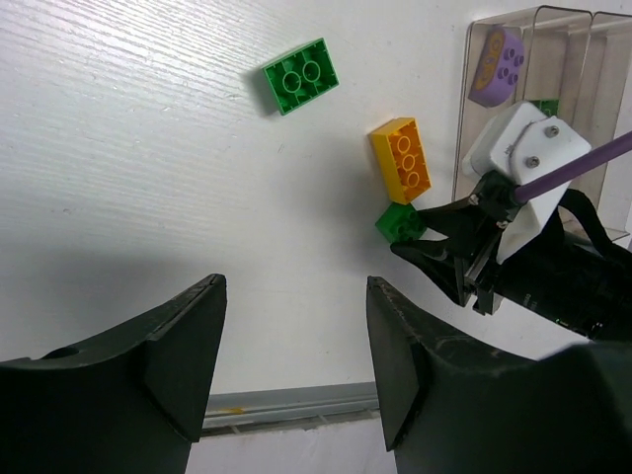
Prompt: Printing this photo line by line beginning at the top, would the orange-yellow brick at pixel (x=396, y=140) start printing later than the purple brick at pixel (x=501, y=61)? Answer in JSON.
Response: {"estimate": "yes"}

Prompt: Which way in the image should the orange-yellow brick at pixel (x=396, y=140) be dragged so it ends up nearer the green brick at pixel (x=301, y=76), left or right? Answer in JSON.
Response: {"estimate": "left"}

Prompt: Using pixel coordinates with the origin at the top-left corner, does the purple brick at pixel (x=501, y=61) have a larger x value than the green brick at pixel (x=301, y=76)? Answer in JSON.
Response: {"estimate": "yes"}

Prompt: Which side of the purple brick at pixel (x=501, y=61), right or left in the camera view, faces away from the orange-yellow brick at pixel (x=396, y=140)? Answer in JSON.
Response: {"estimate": "right"}

